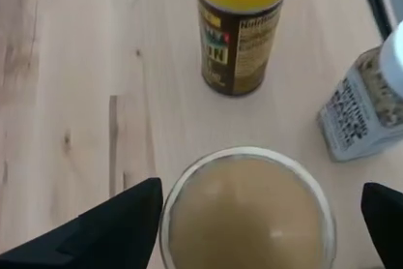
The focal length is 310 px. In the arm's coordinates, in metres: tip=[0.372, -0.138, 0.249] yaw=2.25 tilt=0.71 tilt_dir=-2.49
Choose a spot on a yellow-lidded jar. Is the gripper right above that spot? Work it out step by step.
Yellow-lidded jar: pixel (240, 21)
Spot straight below the gripper: (265, 194)
Gap right in the image ≈ -0.008 m
Gap up in the image ≈ 0.087 m
Image right, in the arm's axes = (cos(yaw), sin(yaw)) = (cos(2.25), sin(2.25)) = (-0.628, 0.778)
Image up, in the arm's axes = (-sin(yaw), cos(yaw)) = (-0.778, -0.628)
Move = gap right × image right + gap up × image up = -0.008 × (-0.628, 0.778) + 0.087 × (-0.778, -0.628) = (-0.063, -0.061) m
New position = tip + move = (0.372, -0.138) + (-0.063, -0.061) = (0.309, -0.199) m
Length of the move = √((-0.063)² + (-0.061)²) = 0.088 m
Lined up (within 0.02 m)? 0.088 ≥ 0.02, so no
